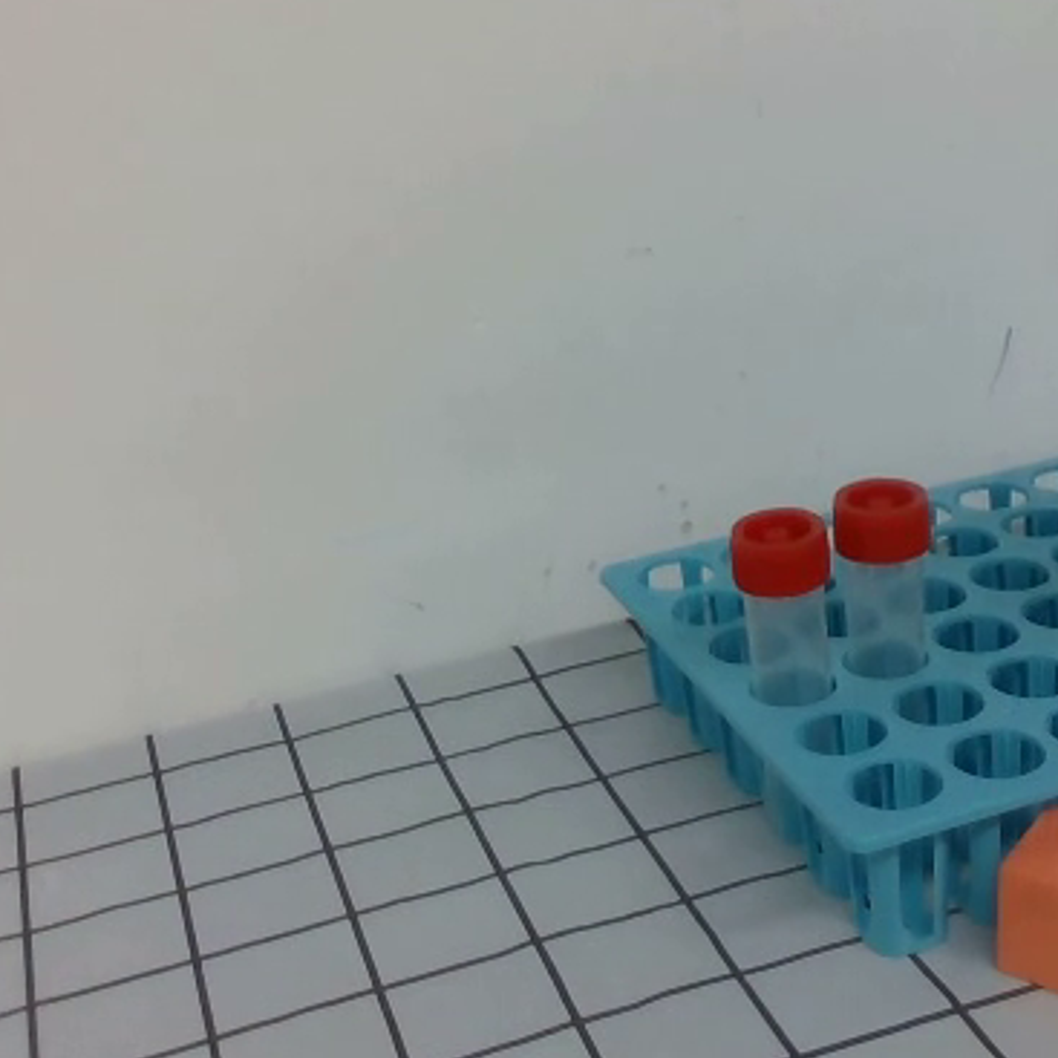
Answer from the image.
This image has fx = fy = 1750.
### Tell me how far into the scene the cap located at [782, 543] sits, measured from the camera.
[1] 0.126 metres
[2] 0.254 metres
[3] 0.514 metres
3

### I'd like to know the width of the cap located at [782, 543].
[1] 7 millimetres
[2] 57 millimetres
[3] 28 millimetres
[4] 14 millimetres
3

